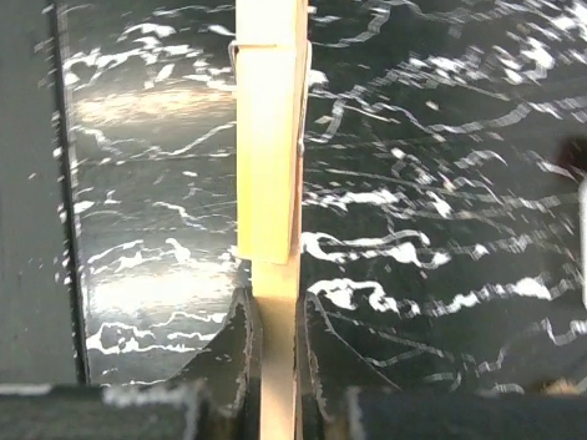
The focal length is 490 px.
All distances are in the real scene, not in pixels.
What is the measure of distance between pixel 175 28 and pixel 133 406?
1.314 feet

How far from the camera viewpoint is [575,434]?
1.22 inches

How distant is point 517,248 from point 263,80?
0.350 metres

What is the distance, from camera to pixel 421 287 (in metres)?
0.389

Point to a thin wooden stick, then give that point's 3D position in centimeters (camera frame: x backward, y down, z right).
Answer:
(272, 121), at (-10.9, -2.2, -0.5)

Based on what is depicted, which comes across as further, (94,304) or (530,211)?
(530,211)

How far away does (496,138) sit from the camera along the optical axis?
15.83 inches

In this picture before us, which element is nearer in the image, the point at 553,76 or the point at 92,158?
the point at 92,158

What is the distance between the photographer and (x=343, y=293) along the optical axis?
15.12 inches

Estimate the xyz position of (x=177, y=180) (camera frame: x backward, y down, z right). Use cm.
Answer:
(-38.1, -3.1, -9.1)

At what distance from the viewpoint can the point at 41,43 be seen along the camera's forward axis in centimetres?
38.0

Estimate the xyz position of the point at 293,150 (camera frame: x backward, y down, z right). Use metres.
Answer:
(-0.110, -0.016, 0.000)

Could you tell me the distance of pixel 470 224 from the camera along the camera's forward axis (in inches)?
15.57

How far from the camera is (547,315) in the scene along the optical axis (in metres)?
0.395

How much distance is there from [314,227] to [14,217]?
23.1 centimetres

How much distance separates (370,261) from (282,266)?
270mm

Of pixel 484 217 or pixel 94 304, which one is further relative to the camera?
pixel 484 217

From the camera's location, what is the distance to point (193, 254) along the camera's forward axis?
37.8cm
